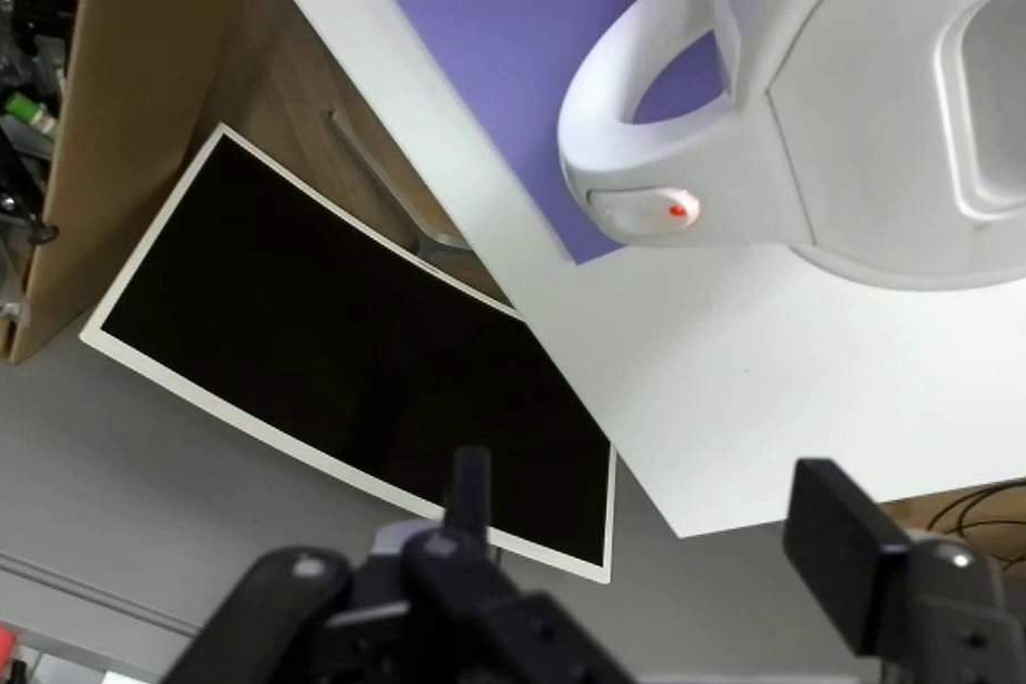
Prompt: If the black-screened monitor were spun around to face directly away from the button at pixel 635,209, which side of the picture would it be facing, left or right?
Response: left

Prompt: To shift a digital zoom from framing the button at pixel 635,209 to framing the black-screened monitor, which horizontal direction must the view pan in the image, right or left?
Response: left

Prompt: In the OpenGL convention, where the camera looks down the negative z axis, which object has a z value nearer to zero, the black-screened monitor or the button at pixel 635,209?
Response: the button

